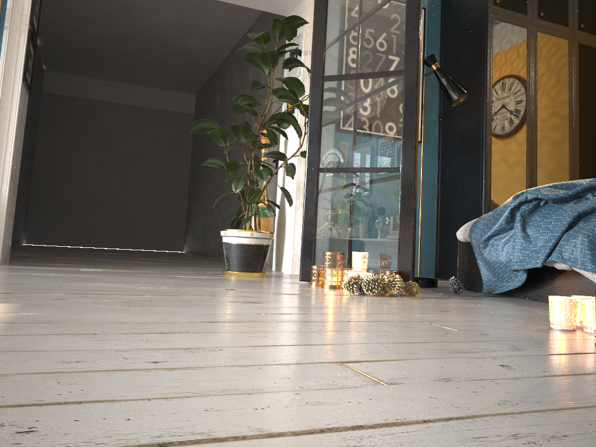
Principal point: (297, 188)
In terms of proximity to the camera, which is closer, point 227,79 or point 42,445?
point 42,445

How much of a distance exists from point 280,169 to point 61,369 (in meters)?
3.61

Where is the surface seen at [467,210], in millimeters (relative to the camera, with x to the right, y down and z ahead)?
(1367, 183, 4148)

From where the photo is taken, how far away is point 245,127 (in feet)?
11.3

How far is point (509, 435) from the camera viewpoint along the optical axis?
598mm

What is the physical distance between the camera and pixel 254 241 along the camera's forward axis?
3260 millimetres

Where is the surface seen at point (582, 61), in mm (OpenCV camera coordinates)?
(2500, -1108, 4518)

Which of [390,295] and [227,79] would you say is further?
[227,79]

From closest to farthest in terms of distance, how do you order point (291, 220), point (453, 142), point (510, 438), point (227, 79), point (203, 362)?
1. point (510, 438)
2. point (203, 362)
3. point (291, 220)
4. point (453, 142)
5. point (227, 79)

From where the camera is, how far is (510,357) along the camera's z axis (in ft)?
3.54

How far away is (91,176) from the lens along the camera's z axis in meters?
9.07

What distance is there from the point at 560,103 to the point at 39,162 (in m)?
7.97

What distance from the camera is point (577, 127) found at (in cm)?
442

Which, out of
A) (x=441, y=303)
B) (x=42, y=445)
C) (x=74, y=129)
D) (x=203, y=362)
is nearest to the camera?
(x=42, y=445)

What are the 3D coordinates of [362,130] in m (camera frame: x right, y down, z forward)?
(0.37, -0.33, 2.95)

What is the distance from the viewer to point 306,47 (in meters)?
4.13

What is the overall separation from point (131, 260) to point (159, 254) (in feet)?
8.83

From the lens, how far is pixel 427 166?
453 centimetres

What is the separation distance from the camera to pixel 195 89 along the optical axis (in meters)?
9.52

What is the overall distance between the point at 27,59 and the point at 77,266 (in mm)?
1398

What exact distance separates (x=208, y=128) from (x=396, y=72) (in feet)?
4.67

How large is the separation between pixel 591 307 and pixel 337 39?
2103 millimetres

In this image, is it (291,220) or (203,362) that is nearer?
(203,362)
